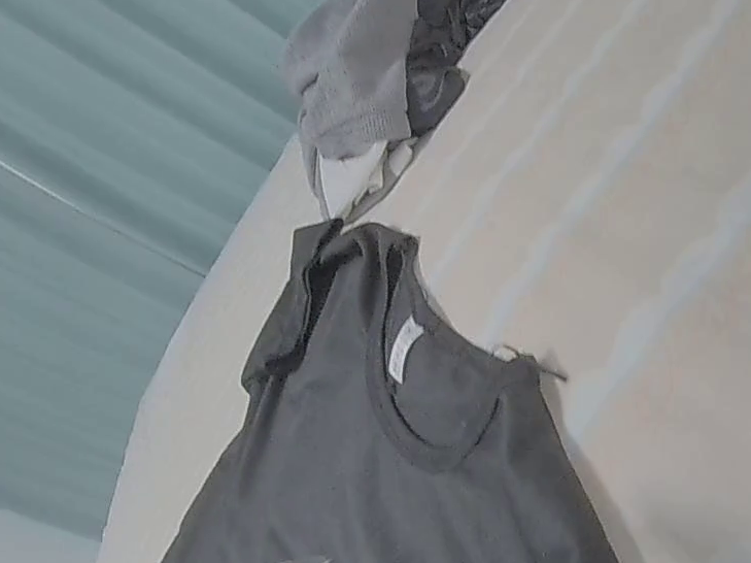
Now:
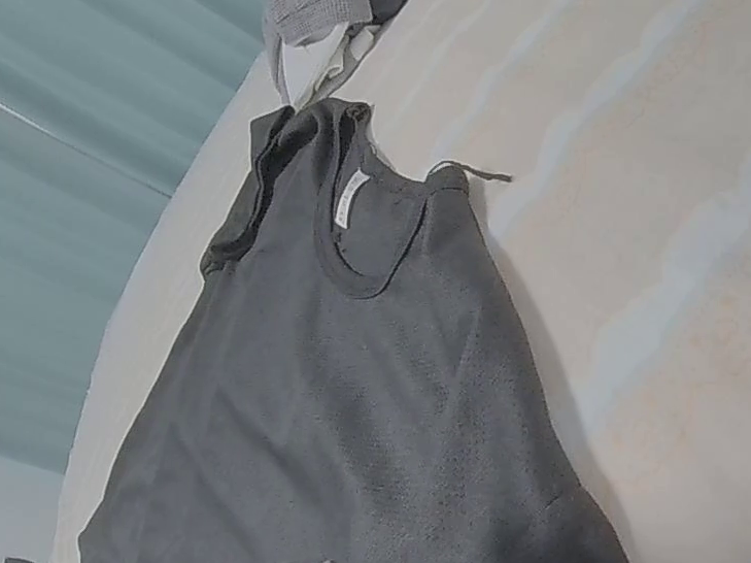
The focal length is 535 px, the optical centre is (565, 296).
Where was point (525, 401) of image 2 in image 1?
out of view
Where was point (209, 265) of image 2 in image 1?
[252, 377]
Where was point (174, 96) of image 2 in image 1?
[206, 176]
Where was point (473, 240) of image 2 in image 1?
[553, 448]
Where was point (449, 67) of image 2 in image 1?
[501, 212]
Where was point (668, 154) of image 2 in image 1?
out of view
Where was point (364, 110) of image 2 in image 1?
[410, 244]
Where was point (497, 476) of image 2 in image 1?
out of view
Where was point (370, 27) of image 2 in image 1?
[408, 141]
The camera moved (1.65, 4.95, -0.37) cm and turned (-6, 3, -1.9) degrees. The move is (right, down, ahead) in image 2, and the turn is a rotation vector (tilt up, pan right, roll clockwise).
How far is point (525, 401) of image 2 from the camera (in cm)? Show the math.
In image 1: out of view, so can't triangulate
Depth by eye ≈ 13.5 cm
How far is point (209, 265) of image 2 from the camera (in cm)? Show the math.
In image 1: (252, 377)
Lens distortion: too large to triangulate
Depth by eye ≈ 39.4 cm
